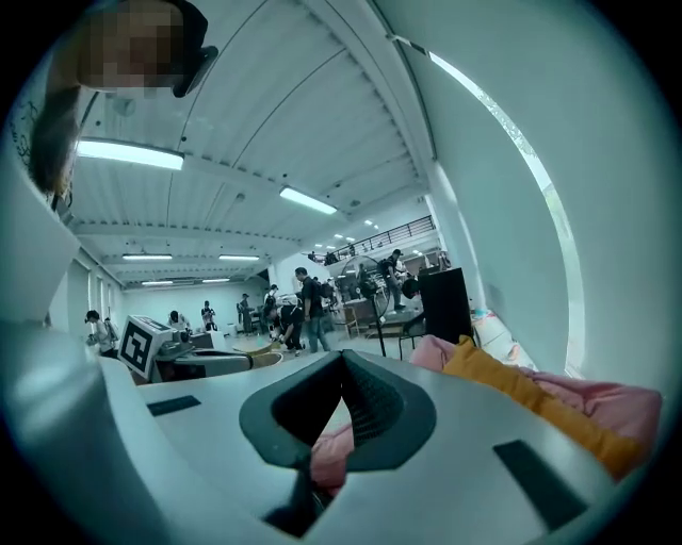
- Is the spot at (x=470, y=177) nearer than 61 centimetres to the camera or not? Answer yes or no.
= no
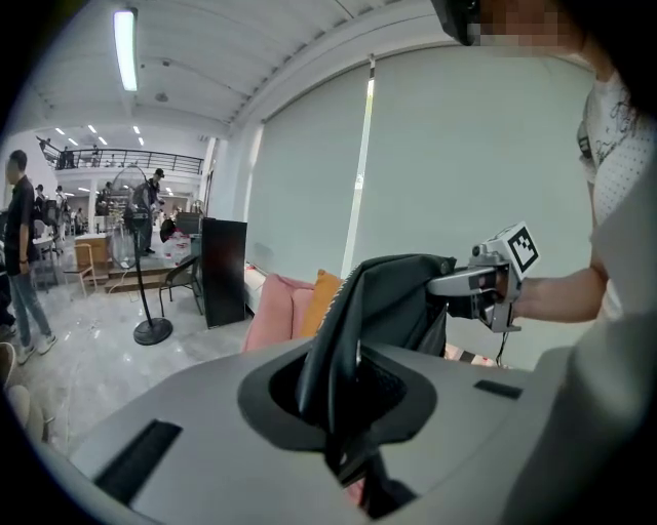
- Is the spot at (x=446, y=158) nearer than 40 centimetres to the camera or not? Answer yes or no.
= no
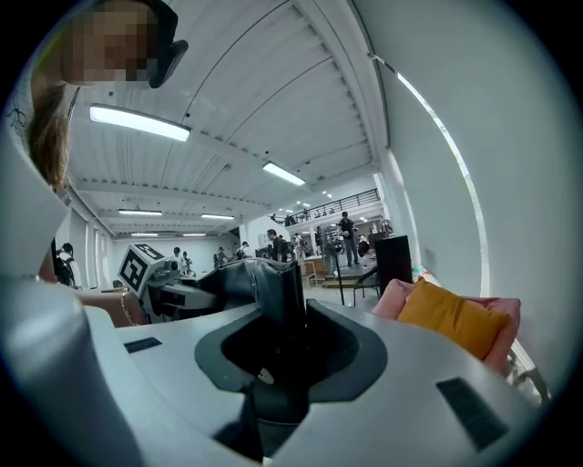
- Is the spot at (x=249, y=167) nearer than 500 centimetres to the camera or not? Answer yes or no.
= yes
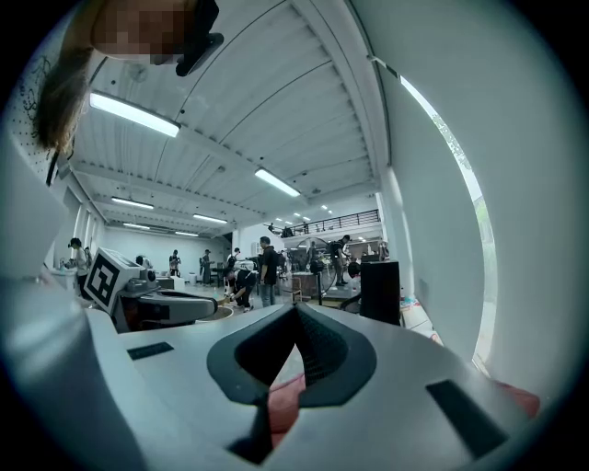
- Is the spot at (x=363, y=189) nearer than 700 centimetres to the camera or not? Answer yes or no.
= yes
